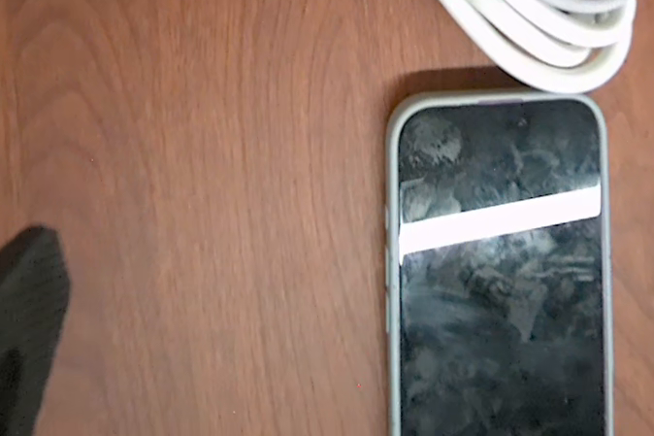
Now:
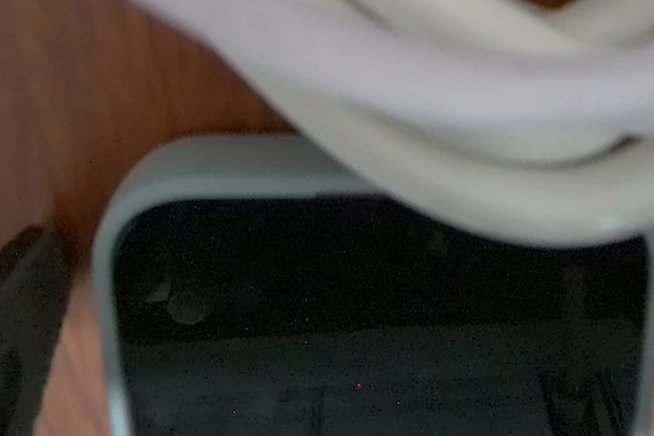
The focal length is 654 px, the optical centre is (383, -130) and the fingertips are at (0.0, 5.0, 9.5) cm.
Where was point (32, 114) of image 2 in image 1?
[351, 88]
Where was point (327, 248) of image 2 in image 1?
[482, 127]
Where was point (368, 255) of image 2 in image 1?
[497, 129]
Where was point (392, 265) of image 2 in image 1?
[504, 132]
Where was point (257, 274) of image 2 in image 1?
[454, 139]
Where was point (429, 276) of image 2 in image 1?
[518, 136]
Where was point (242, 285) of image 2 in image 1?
[448, 144]
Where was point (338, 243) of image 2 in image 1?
[486, 124]
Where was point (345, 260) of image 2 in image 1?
[489, 132]
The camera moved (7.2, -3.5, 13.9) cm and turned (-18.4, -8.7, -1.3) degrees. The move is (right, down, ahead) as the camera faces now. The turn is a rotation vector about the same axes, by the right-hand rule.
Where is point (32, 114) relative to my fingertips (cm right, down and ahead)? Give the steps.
Same point in image 1: (351, 88)
Lens distortion: small
Corrected for the turn = (351, 88) rotated by (18.4, 8.7, 1.3) degrees = (448, -129)
Shift in x = 448 - 32 = 416 px
Pixels from centre = 448 - 383 = 65 px
Depth = (focal length * move right - pixels from centre * move ahead) / shift = (654 * 7.2 - 65 * 13.9) / 416 = (4708.8 - 903.5) / 416 = 3805.3 / 416 = 9.1 cm
Right of the camera ≈ -4.9 cm
Down from the camera ≈ 3.2 cm
Offset = (right, down, depth) - fingertips = (-4.9, 3.2, 9.1) - (0.0, 5.0, 9.5) = (-4.9, -1.8, -0.4) cm
Between the fingers? no
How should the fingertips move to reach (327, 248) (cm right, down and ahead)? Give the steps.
Same point in image 1: (482, 127)
Lens distortion: small
Corrected for the turn = (482, 127) rotated by (18.4, 8.7, 1.3) degrees = (573, -88)
Shift in y = -88 - 248 = -336 px
Pixels from centre = -88 - (-130) = 42 px
Depth = (focal length * move down - pixels from centre * move ahead) / shift = (654 * (-3.5) - 42 * 13.9) / (-336) = (-2289 - 583.8) / (-336) = -2872.8 / (-336) = 8.6 cm
Right of the camera ≈ -0.7 cm
Down from the camera ≈ 4.6 cm
Offset = (right, down, depth) - fingertips = (-0.7, 4.6, 8.6) - (0.0, 5.0, 9.5) = (-0.7, -0.4, -0.9) cm
Between the fingers? yes
